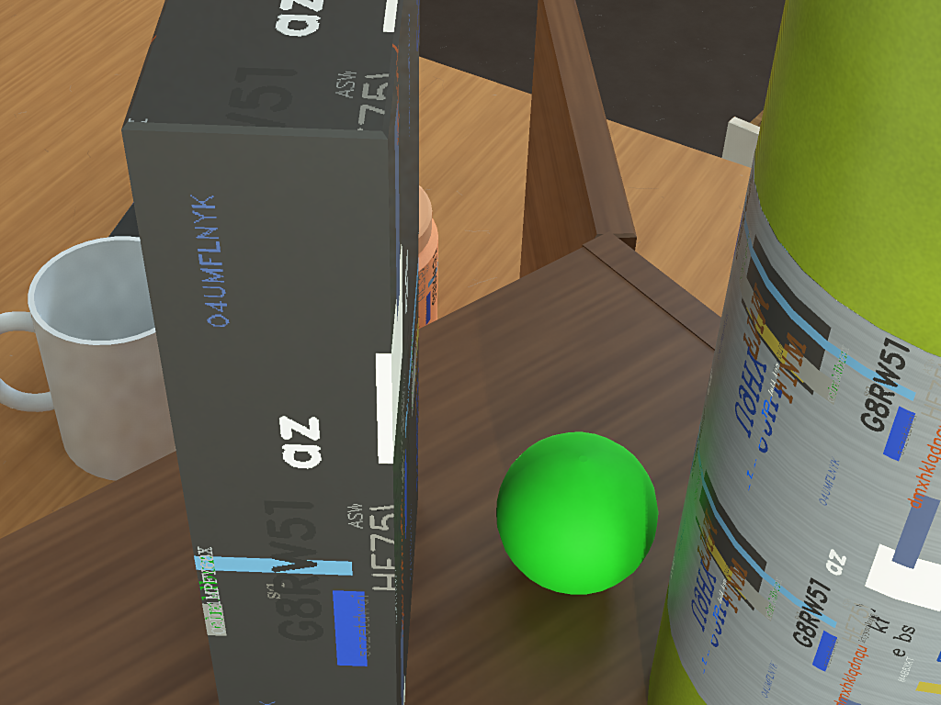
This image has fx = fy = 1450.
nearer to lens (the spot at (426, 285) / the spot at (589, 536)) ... spot at (589, 536)
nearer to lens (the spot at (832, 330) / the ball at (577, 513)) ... spot at (832, 330)
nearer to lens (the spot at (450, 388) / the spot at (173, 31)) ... spot at (173, 31)
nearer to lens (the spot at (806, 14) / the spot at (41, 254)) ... spot at (806, 14)
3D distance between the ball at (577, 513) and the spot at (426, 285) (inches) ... 18.1
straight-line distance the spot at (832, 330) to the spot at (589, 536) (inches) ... 5.2
